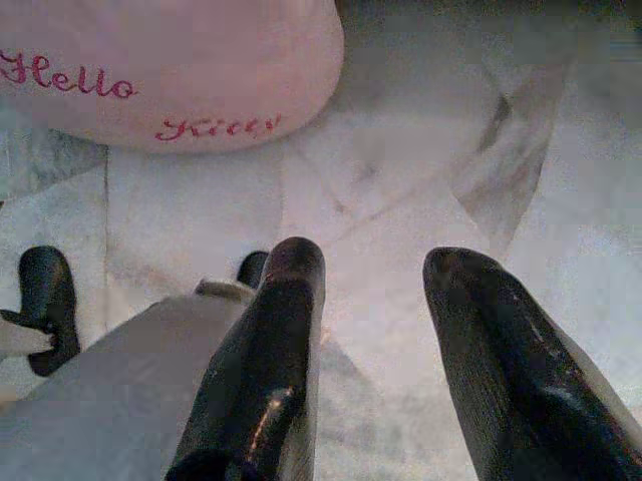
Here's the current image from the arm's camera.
Q: Could you figure out which of the spot at (277,307) and the spot at (270,73) is farther away?
A: the spot at (270,73)
Q: Estimate the camera's range to the spot at (310,142). Measure in centimetres.
A: 63.7 cm
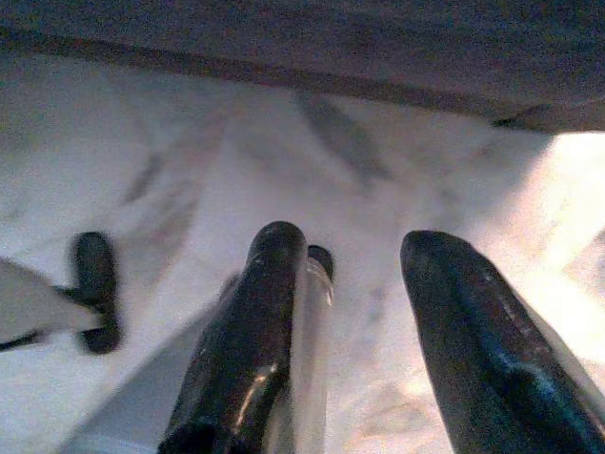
Q: Could you figure out which of the spot at (184,225) and the spot at (455,436) is farther away?
A: the spot at (184,225)
Q: Estimate the camera's range to the spot at (55,420). Measure in centimetres.
A: 61.1 cm
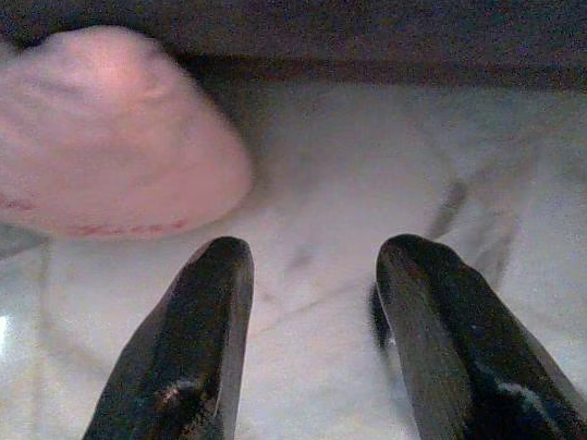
Q: Could you figure out which of the spot at (146,173) and the spot at (424,426) is farther away?
A: the spot at (146,173)
Q: Estimate the camera's range to the spot at (525,264). Measure in centimetres.
A: 62.1 cm
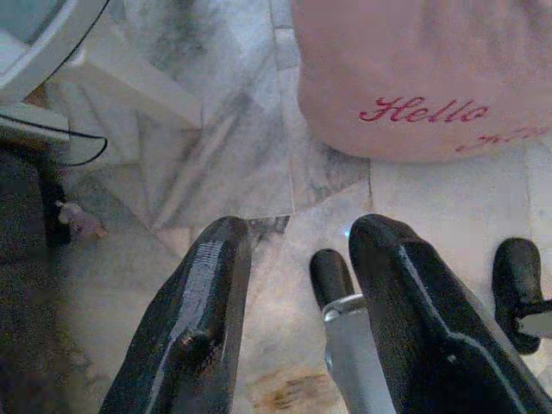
Q: Could you figure out which of the spot at (385,109) and the spot at (371,225) is farther away?
A: the spot at (385,109)
Q: Estimate the camera's range to the spot at (487,61). Measure in centimetres.
A: 35.3 cm
